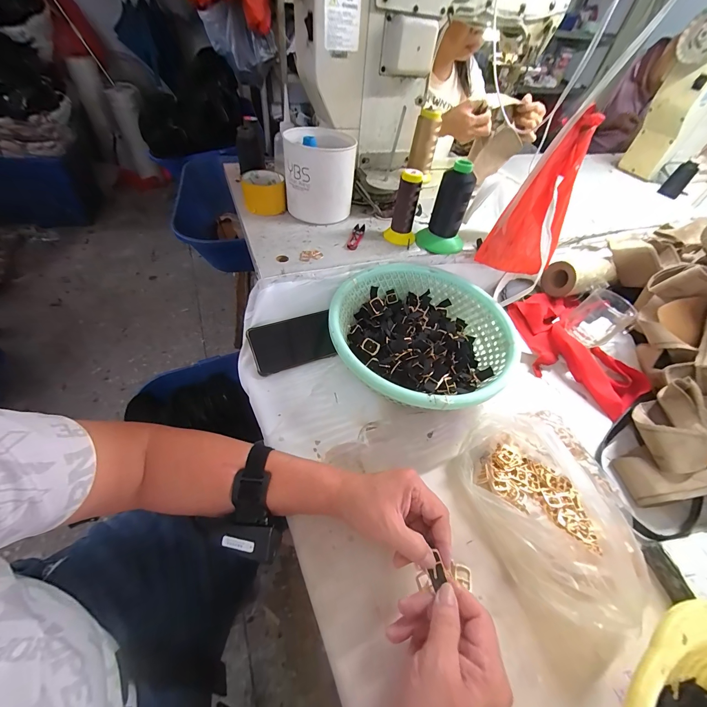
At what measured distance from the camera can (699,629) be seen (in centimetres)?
22.9

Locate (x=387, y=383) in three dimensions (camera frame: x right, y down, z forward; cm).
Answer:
(4.1, 3.6, 36.7)

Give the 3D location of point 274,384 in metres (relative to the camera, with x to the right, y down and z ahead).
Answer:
(-0.118, 0.046, 0.460)

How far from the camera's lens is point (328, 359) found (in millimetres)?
499

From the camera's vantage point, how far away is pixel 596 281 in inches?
22.79

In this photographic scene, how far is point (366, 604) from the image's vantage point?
302 millimetres

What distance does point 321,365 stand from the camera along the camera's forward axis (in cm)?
48.9

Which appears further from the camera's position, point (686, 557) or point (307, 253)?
point (307, 253)

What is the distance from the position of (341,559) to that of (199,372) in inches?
40.50

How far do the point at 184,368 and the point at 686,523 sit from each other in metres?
1.337

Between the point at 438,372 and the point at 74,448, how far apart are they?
385 mm

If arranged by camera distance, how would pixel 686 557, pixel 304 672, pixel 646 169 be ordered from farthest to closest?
pixel 646 169 → pixel 304 672 → pixel 686 557

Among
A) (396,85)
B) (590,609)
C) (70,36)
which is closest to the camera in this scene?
(590,609)

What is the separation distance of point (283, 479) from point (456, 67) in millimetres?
1134

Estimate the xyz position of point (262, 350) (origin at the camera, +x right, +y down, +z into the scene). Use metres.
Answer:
(-0.139, -0.005, 0.470)

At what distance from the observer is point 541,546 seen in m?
0.327

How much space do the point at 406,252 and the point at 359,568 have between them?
0.473 m

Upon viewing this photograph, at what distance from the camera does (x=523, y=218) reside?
0.473 m

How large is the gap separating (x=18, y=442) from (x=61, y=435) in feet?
0.107

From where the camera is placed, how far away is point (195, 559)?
15.96 inches

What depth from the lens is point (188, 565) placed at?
399 millimetres

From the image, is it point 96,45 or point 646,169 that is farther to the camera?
point 96,45

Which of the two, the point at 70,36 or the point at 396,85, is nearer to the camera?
the point at 396,85
